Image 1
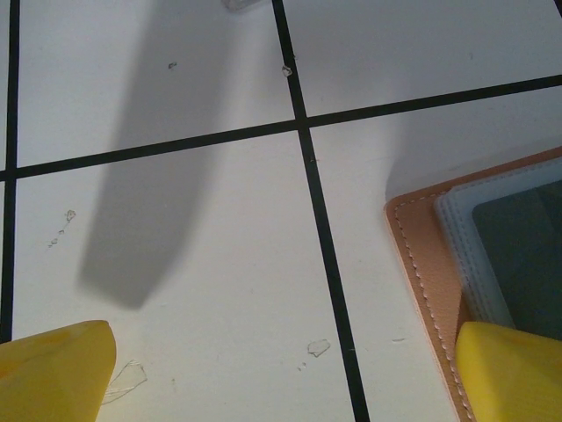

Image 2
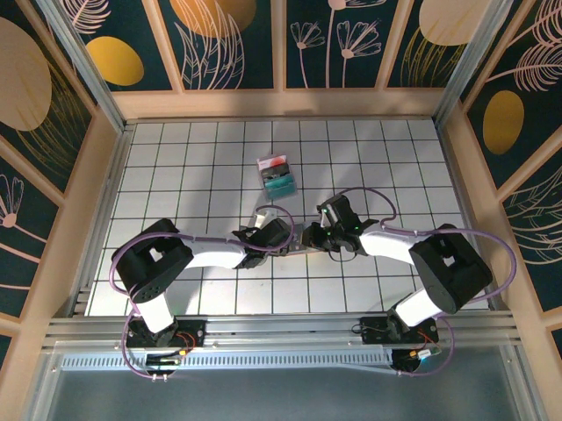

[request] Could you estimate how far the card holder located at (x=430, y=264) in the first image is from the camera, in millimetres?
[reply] ~100 millimeters
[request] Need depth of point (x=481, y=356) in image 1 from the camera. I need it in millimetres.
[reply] ~84 millimeters
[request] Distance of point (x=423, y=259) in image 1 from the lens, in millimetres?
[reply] ~101 millimeters
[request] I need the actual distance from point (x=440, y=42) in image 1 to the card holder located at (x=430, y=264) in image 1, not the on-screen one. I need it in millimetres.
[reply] ~79 millimeters
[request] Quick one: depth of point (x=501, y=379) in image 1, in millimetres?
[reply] ~77 millimeters
